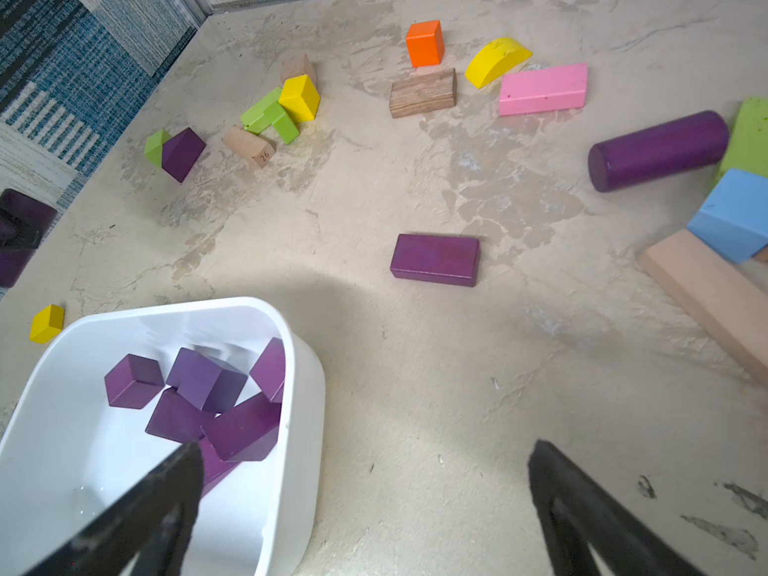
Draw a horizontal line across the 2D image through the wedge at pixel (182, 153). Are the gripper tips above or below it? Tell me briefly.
The gripper tips appear below the wedge at pixel (182, 153) in the 2D image.
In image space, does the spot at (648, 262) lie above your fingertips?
Yes.
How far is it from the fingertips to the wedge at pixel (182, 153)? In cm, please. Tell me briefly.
Something like 43.1cm.
